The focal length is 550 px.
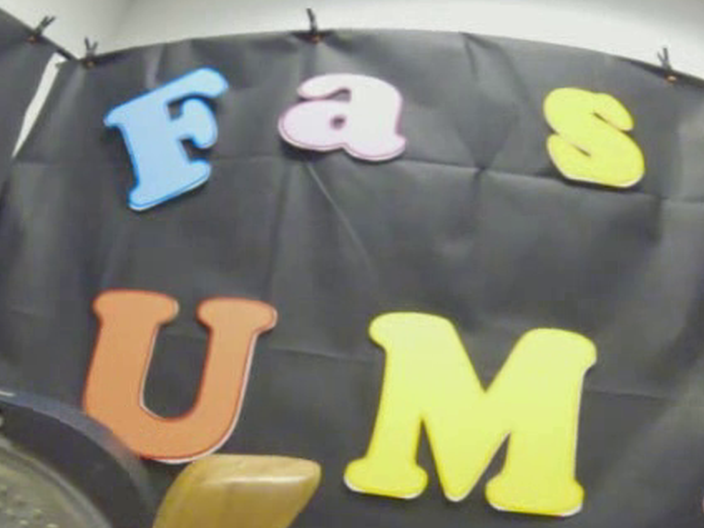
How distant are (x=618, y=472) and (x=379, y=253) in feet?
1.720

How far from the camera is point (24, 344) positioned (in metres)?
0.759

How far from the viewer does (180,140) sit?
964 mm

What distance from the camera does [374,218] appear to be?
2.868 feet

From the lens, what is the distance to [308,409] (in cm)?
73.4

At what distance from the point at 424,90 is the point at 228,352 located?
672 mm

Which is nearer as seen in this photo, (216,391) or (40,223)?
(216,391)

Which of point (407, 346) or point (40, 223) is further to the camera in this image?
point (40, 223)

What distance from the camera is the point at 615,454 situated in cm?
67.5

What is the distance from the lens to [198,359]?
0.766m

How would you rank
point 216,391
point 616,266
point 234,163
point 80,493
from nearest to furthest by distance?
point 80,493, point 216,391, point 616,266, point 234,163

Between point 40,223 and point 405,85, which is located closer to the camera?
point 40,223

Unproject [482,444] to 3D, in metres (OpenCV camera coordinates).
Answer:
(0.198, 0.269, 0.706)

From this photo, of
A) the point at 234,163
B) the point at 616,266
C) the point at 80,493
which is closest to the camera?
the point at 80,493

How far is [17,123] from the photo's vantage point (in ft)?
3.190

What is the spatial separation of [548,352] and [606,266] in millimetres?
202

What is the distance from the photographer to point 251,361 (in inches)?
30.13

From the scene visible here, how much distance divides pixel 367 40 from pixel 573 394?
841mm

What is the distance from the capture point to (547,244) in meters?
0.842

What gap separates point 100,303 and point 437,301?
0.545 m

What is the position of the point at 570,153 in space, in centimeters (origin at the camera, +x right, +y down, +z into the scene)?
(41.6, -24.3, 91.0)

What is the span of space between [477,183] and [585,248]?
21.5 centimetres

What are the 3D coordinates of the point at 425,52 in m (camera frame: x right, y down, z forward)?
(0.190, -0.501, 1.038)
